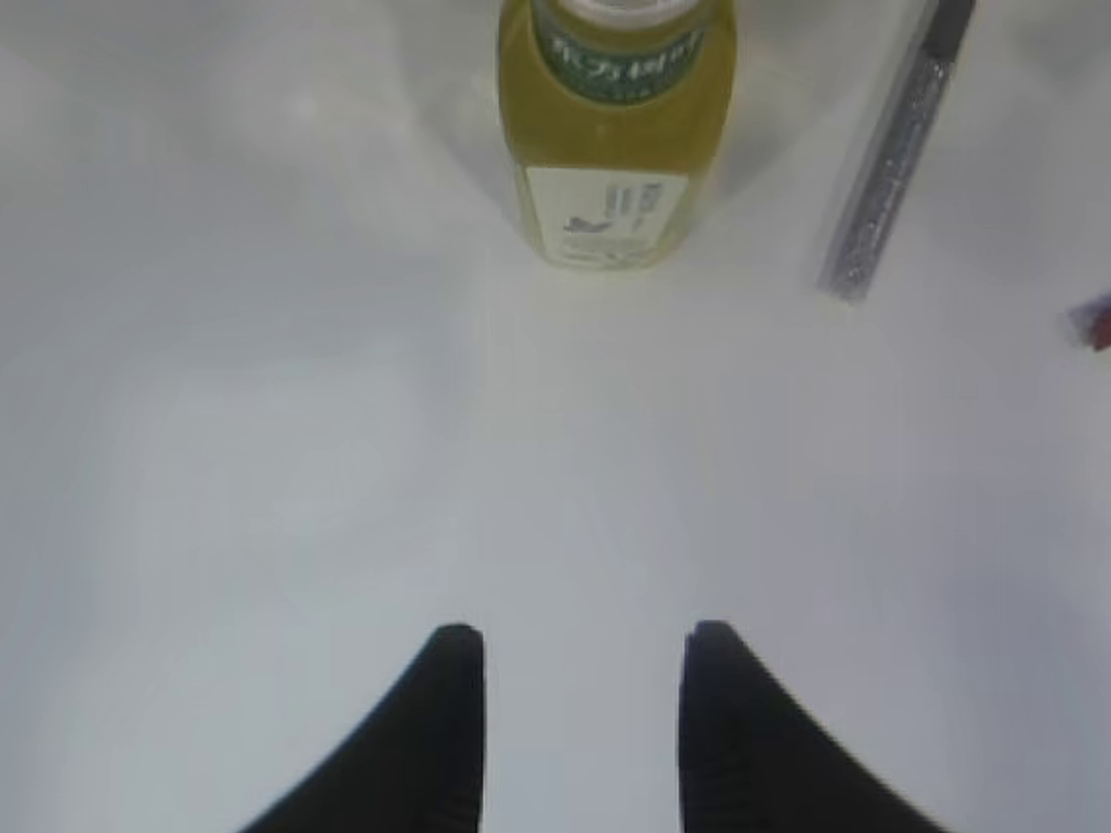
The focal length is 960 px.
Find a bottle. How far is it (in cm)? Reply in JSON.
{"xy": [613, 87], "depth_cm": 22.0}
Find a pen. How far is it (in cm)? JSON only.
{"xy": [883, 186], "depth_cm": 37.0}
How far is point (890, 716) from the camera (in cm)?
36.8
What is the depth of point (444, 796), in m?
0.09
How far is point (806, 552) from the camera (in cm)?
37.0
